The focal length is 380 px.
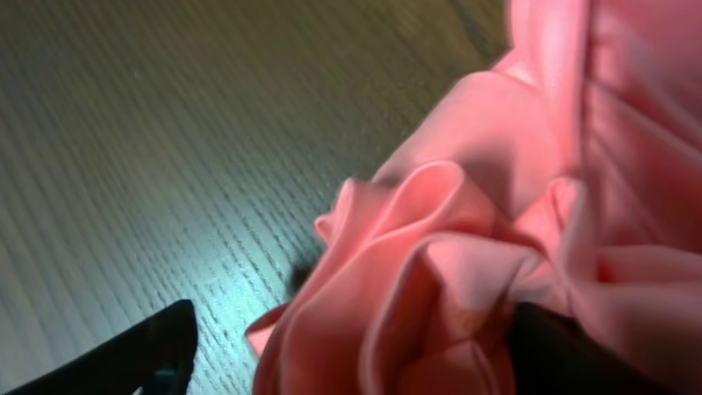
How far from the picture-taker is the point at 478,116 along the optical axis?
0.100 metres

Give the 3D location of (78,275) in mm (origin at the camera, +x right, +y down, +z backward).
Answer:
(-101, 29, -140)

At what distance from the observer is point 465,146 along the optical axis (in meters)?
0.098

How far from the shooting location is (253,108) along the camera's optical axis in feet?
0.428

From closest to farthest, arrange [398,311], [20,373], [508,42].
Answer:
[398,311] → [508,42] → [20,373]

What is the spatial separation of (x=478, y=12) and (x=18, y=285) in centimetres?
19.4

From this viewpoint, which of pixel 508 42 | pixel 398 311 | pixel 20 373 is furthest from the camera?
pixel 20 373

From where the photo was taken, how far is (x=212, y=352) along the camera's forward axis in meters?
0.128

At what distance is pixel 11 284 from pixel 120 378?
121mm

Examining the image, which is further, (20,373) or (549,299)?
(20,373)

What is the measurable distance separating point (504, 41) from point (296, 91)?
69 millimetres

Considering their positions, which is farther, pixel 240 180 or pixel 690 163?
pixel 240 180

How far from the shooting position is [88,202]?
141mm

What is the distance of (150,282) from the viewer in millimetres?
134

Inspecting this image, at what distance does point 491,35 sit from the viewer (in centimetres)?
11.7

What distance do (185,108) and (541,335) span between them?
0.129 metres

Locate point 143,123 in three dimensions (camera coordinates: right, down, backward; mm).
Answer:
(-76, -27, -138)

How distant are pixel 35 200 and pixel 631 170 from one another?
0.647 ft

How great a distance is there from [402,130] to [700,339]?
0.279 ft

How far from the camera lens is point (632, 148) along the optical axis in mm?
87

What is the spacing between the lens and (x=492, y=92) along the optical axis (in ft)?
0.330

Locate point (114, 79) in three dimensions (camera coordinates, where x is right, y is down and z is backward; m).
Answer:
(-0.089, -0.045, -0.142)

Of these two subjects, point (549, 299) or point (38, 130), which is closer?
point (549, 299)
